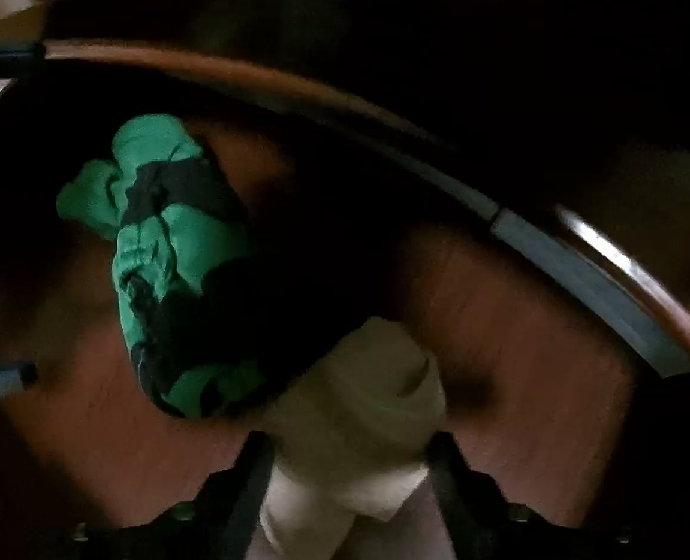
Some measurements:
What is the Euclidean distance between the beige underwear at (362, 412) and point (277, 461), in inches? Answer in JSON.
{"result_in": 1.4}
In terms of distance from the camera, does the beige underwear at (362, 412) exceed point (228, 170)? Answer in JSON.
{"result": false}
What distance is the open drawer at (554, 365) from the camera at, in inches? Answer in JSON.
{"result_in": 6.7}
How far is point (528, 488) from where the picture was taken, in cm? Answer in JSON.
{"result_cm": 14.6}
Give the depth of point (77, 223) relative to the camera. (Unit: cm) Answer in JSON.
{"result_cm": 20.5}
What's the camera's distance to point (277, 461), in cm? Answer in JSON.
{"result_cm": 11.6}
